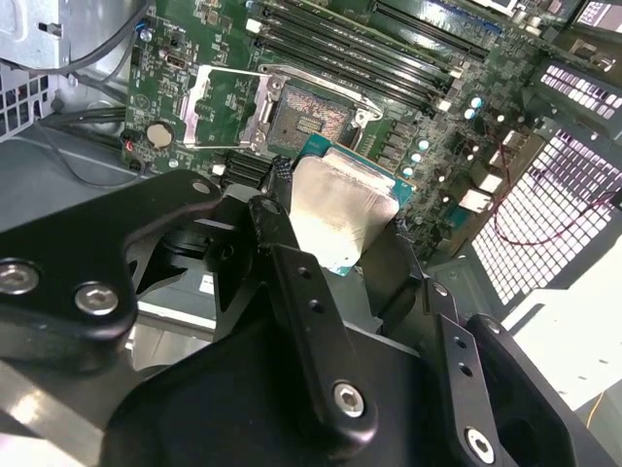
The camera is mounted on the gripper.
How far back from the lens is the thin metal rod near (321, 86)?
Approx. 293 mm.
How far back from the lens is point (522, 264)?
Approx. 267 mm.
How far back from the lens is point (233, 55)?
Approx. 284 mm.
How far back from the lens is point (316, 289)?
Approx. 83 mm.
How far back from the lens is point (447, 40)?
Approx. 271 mm.
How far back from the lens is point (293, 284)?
Approx. 81 mm.
